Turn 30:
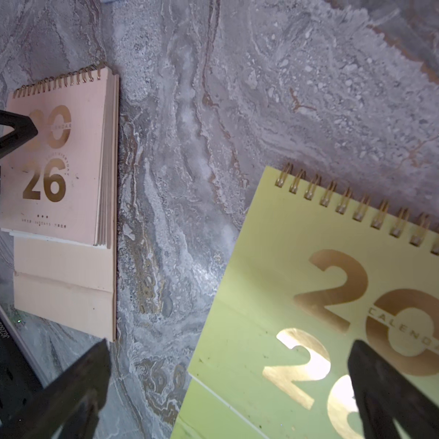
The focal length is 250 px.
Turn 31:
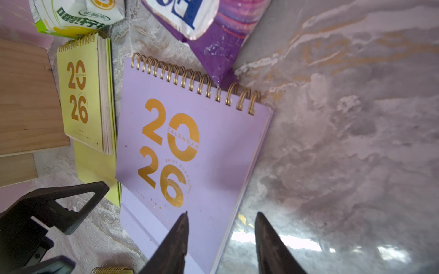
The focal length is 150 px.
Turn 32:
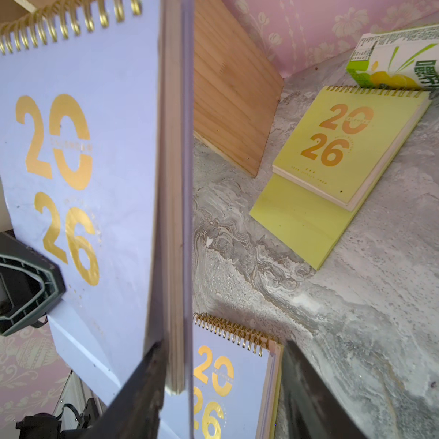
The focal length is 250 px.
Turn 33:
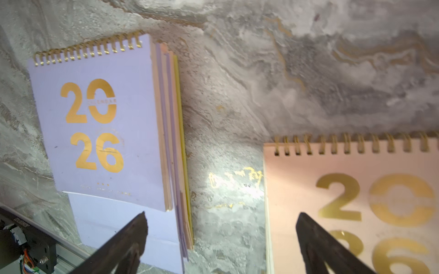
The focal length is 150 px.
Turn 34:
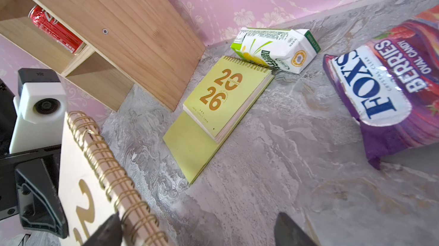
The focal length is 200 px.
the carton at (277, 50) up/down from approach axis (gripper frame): 3.3 centimetres up
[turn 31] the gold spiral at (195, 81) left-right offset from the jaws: 1.9 centimetres to the left
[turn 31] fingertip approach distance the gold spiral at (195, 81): 5.4 centimetres
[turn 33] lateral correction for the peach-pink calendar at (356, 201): 10.9 centimetres to the right
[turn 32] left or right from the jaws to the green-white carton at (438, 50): Right
